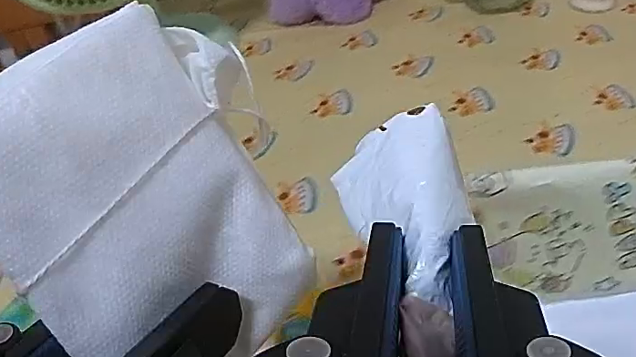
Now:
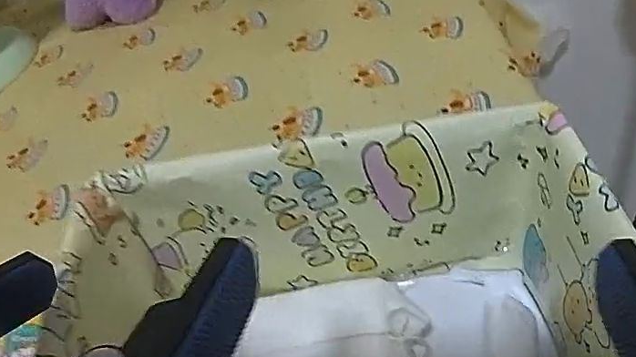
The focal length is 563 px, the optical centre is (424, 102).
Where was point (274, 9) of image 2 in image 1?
[498, 25]
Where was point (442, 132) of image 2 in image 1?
out of view
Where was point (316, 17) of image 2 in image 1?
[542, 38]
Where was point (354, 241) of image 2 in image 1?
out of view
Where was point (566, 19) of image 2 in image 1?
out of view
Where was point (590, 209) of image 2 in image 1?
out of view
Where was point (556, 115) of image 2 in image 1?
out of view
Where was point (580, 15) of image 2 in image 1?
out of view
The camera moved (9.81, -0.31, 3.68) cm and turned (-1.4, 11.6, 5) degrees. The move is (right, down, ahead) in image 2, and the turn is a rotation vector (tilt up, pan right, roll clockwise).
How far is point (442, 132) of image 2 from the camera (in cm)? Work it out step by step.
Same point in image 1: out of view, so can't triangulate
Estimated depth ≈ 21.5 cm
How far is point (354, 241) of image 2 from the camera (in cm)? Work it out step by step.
Same point in image 1: out of view, so can't triangulate
Estimated depth ≈ 23.2 cm
